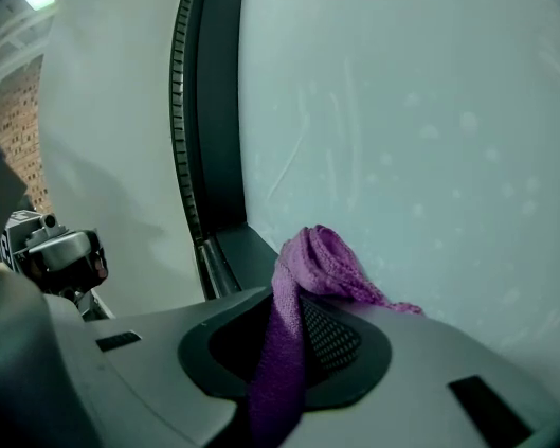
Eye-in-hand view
1. Which is further off, the bottom rail @ [233, 248] or point [292, 144]? Answer in a sentence.
Of the bottom rail @ [233, 248] and point [292, 144], the one sitting further away is the bottom rail @ [233, 248].
2. What distance is the cloth @ [314, 260] from the camera at? Answer in a sentence.
The cloth @ [314, 260] lies at roughly 108 mm from the camera.
3. From the camera's point of view, which is nearer: point [265, 208] or point [319, 154]? Answer in a sentence.
Comparing point [265, 208] and point [319, 154], the smaller distance from the camera belongs to point [319, 154].
4. Give me the depth of point [187, 131]. Answer in a sentence.
The camera's distance to point [187, 131] comes out to 182 mm.
5. Estimate the real-world distance between the bottom rail @ [233, 248] and the cloth @ [314, 260]. Answer in a sentence.
The bottom rail @ [233, 248] and the cloth @ [314, 260] sit about 126 mm from each other.
6. For this image, is the camera closer to point [321, 330] or not, when compared with point [287, 283]?
Yes
7. Depth estimate for point [273, 155], please. Answer in a sentence.
From the viewpoint of this photo, point [273, 155] is 134 mm away.
